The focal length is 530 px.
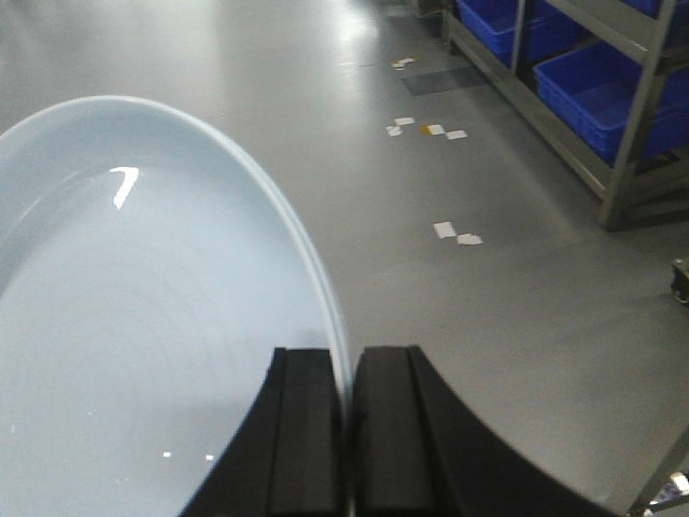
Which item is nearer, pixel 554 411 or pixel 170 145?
pixel 170 145

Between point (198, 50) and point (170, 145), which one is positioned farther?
point (198, 50)

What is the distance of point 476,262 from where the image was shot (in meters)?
1.50

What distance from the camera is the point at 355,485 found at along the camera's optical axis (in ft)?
0.28

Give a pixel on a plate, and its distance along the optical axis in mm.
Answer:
[128, 322], 175 mm

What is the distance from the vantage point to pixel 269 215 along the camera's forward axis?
149 millimetres

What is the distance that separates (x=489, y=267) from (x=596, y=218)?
374 millimetres

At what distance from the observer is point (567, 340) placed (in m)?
1.30

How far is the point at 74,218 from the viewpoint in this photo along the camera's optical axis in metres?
0.18

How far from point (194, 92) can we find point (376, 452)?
2396 mm

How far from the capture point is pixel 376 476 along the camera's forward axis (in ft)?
0.27

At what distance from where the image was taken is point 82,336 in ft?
0.59

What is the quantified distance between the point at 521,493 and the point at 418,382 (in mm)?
32

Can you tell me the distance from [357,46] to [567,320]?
1.64 meters

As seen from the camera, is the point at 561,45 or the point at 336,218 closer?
the point at 336,218

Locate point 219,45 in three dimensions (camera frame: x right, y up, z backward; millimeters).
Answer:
(-637, 959, -2711)

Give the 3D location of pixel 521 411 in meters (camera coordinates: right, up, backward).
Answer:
(0.382, -0.382, -1.183)

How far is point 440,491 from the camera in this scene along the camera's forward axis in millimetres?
74
